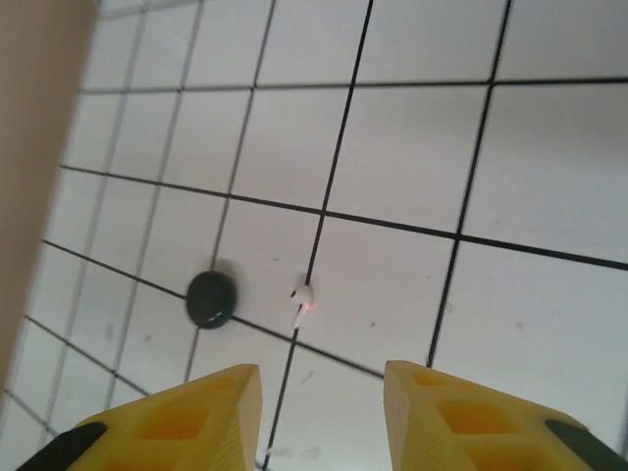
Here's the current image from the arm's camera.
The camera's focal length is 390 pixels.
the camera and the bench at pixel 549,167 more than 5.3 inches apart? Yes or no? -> yes
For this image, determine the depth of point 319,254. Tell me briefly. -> The range from the camera to point 319,254 is 0.292 metres.
